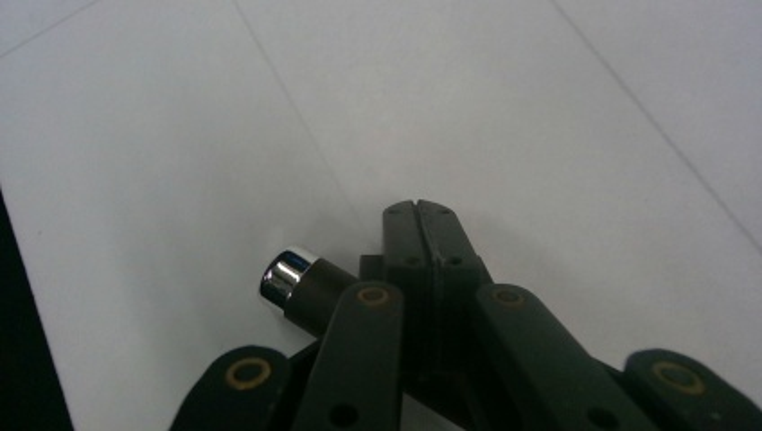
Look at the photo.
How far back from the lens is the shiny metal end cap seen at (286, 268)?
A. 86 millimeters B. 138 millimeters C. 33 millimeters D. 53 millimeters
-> A
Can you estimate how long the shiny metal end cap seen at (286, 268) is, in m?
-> 0.013 meters.
